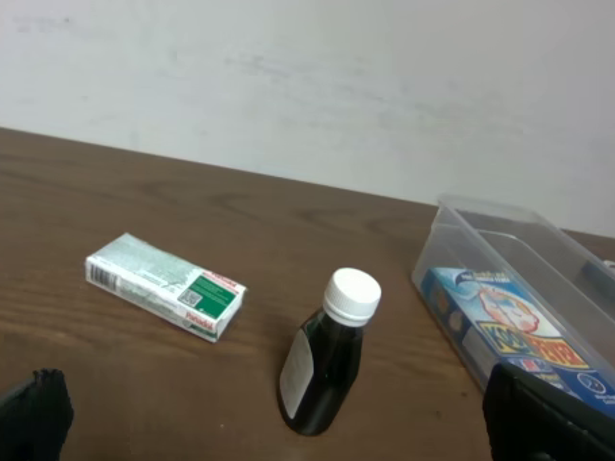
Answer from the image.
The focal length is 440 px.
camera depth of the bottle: 261 mm
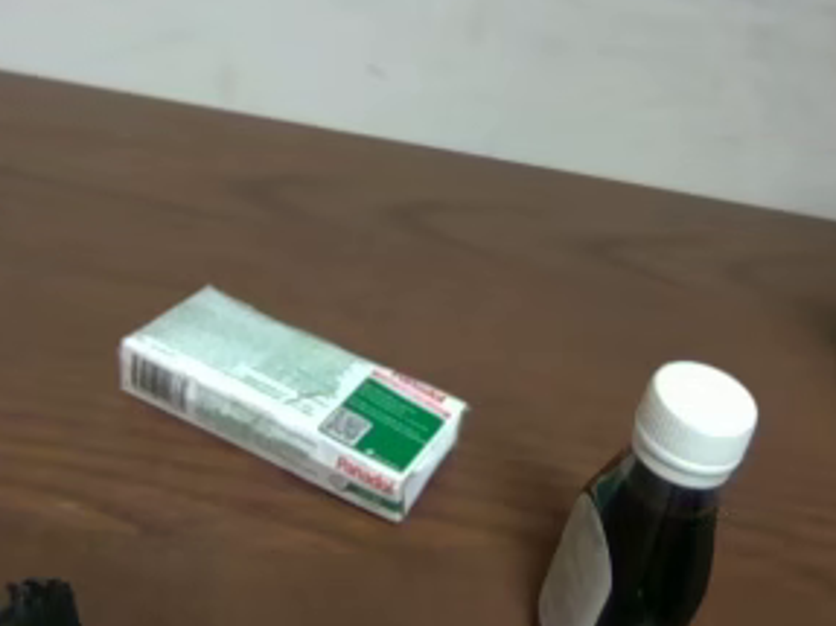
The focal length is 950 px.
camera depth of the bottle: 261 mm
